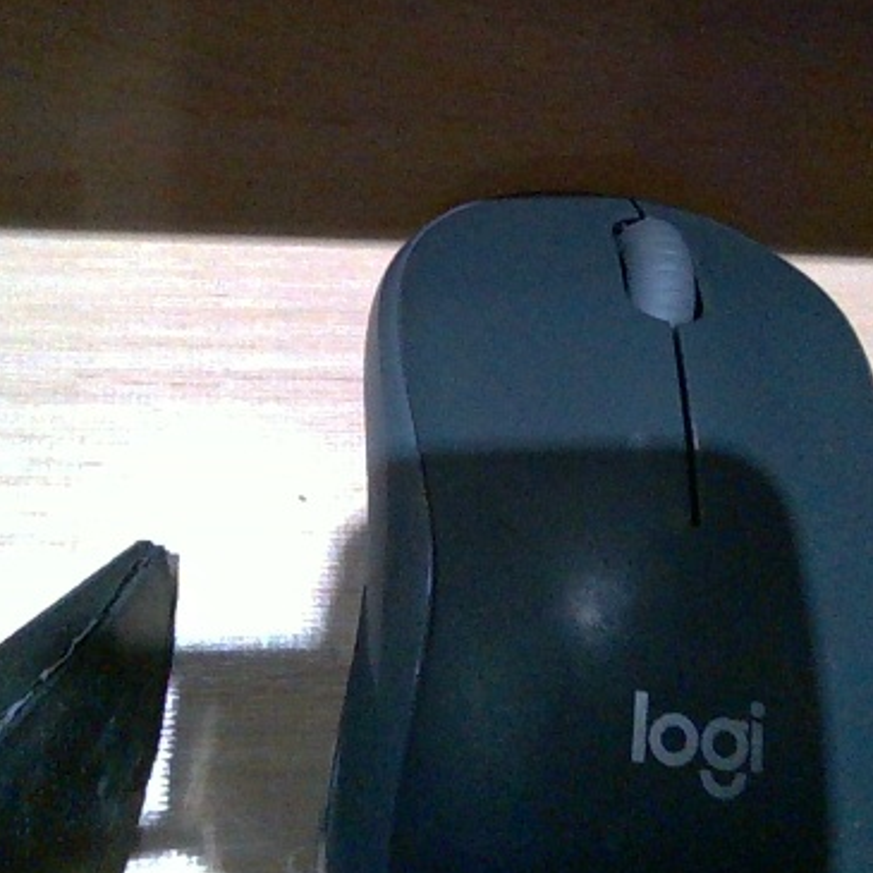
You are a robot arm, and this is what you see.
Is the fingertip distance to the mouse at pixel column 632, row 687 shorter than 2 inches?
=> yes
